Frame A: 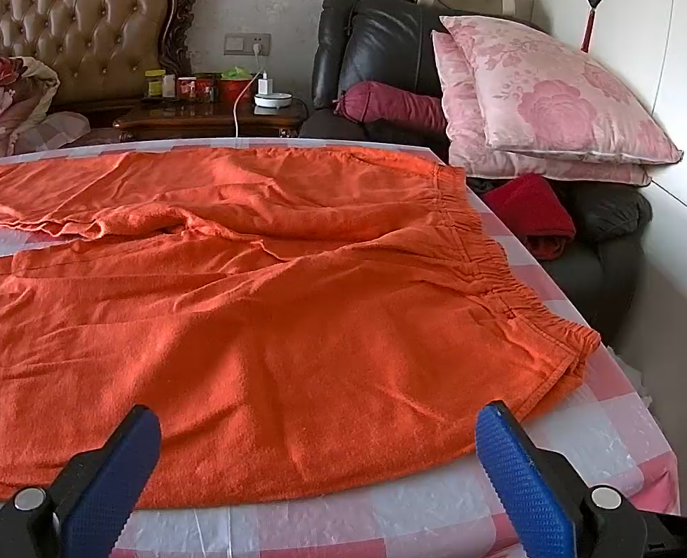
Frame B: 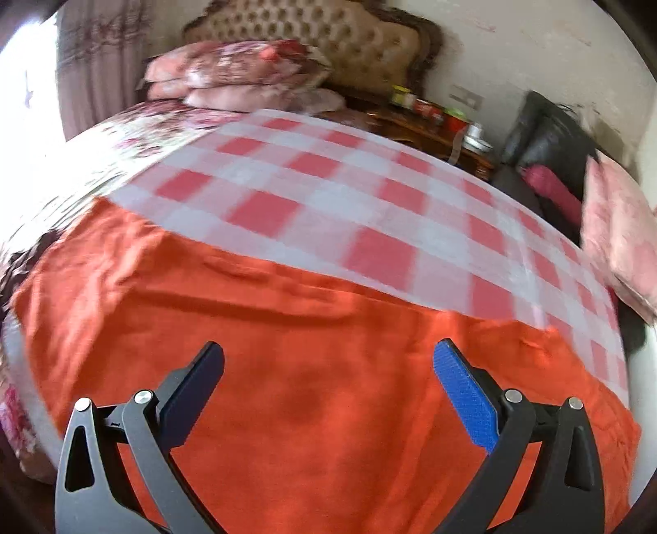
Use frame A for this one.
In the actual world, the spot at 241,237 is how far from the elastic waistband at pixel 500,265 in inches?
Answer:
8.6
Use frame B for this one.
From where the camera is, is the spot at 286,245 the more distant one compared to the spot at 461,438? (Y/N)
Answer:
Y.
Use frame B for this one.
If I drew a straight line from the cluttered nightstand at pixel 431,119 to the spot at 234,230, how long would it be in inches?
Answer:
45.9
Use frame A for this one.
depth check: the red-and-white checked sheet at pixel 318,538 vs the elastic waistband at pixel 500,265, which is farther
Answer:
elastic waistband
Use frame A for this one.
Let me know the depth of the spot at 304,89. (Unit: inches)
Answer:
61.2
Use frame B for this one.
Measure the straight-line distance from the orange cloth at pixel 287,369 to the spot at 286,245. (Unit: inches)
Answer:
4.1
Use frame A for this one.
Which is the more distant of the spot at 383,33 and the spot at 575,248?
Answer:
spot at 383,33
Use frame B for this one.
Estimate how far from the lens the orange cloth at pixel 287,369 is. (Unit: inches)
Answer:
5.4
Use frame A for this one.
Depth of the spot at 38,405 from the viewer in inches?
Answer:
7.7
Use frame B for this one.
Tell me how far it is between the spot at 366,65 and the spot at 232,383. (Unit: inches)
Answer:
58.9
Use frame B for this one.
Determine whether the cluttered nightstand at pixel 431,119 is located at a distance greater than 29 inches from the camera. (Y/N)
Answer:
Y.
